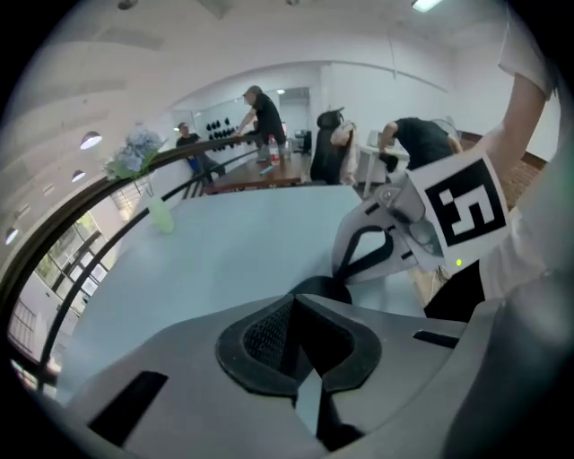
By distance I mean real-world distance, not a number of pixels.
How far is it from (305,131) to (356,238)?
198.49 inches

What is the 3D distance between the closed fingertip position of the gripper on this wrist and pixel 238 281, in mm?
143

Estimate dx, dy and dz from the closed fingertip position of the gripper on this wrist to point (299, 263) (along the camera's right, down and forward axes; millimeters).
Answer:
(6, 7, 120)

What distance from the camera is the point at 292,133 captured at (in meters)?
4.004

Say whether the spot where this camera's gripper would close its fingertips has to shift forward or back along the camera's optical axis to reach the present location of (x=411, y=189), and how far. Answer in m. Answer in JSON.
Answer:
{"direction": "back", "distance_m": 0.025}

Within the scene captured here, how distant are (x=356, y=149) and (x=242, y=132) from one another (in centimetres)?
125.1

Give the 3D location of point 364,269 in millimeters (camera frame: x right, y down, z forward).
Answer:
(88, 49, 147)

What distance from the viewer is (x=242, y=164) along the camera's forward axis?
3.958 ft

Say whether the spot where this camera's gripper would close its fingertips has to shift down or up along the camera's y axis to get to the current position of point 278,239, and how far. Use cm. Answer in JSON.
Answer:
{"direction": "up", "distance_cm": 2.9}

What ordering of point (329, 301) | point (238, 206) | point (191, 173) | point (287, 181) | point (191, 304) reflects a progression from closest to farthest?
1. point (329, 301)
2. point (191, 304)
3. point (238, 206)
4. point (287, 181)
5. point (191, 173)

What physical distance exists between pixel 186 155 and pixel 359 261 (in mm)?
1013

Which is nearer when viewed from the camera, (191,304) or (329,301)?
(329,301)

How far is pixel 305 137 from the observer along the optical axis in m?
3.889

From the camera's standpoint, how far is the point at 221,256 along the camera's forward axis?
25.6 centimetres

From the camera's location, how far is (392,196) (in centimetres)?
10.7

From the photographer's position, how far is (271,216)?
1.165ft

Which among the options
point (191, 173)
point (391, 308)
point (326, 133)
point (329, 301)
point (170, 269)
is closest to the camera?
point (329, 301)

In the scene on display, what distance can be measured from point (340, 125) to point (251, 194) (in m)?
0.790

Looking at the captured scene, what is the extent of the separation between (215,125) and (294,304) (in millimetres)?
5111

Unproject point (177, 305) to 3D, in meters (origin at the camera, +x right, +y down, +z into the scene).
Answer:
(-0.193, 0.131, 0.171)

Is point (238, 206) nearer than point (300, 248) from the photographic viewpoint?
No

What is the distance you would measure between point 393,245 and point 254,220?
0.308 meters

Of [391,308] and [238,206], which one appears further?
[238,206]

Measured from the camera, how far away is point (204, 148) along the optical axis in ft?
2.649

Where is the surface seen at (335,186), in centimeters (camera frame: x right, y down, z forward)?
(16.3, -15.1, 46.9)

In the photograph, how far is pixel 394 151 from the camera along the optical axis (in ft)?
4.525

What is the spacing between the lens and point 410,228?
10.1 cm
